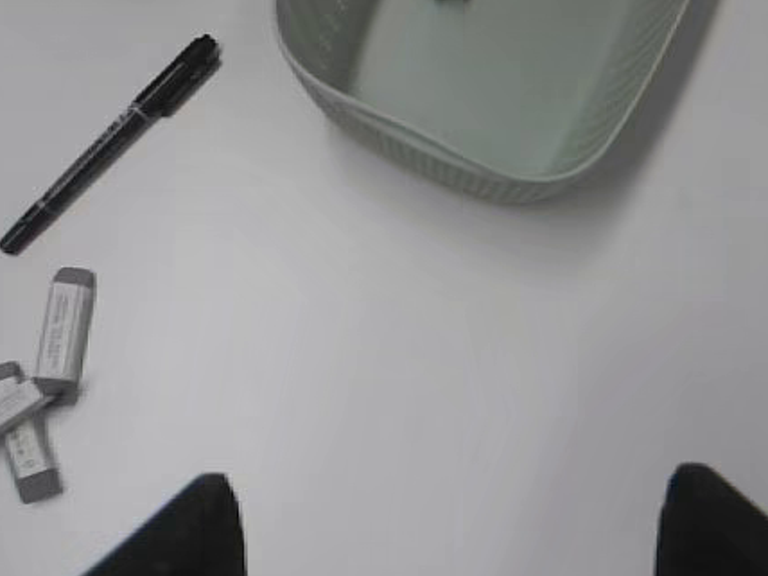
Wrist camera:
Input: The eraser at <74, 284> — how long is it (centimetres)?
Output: around 6.1 cm
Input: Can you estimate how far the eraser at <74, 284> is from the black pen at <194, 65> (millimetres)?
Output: Best guess: 117 mm.
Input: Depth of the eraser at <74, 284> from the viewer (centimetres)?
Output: It's 40.5 cm away.
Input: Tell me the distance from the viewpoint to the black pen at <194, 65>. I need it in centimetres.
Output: 41.9 cm from the camera.
